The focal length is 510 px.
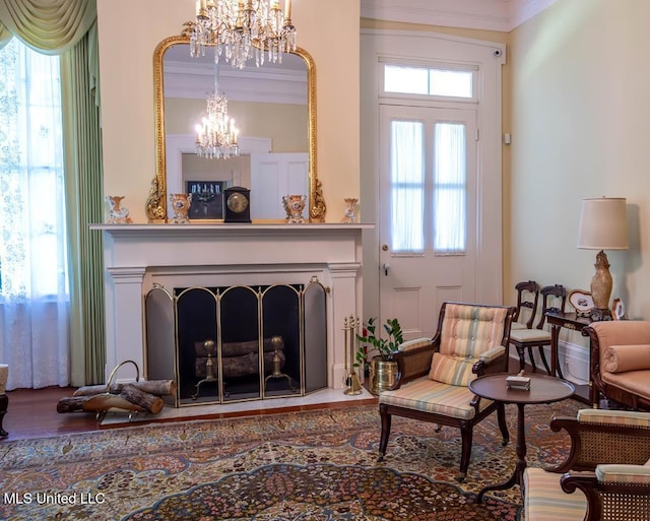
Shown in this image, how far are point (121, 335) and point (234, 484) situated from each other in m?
1.68

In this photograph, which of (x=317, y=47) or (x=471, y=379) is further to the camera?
(x=317, y=47)

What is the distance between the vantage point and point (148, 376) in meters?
4.04

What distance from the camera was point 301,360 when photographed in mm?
4145

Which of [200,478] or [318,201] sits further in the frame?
[318,201]

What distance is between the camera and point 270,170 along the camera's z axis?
13.5 ft

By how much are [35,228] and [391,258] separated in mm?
3212

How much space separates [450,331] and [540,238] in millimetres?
1984

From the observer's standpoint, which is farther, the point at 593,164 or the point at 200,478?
the point at 593,164

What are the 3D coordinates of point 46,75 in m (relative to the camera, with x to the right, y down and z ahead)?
(-2.36, -1.57, 4.34)

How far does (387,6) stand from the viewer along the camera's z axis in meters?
4.90

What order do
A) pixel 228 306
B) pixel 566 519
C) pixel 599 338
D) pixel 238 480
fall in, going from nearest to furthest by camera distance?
pixel 566 519
pixel 238 480
pixel 599 338
pixel 228 306

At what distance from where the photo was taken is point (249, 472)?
2.82m

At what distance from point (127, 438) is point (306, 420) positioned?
3.88 ft

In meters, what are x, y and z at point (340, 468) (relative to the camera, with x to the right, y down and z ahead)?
(0.09, 1.16, 2.85)

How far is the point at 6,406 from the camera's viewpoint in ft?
11.0

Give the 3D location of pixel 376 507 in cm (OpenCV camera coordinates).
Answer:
(25, 118, 246)

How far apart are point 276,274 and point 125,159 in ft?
4.79

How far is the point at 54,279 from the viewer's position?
4.45 metres

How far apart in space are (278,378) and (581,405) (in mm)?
2335

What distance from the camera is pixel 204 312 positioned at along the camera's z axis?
411 cm

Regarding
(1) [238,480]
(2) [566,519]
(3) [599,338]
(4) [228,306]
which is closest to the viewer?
(2) [566,519]

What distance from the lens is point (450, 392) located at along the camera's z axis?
2.97 m
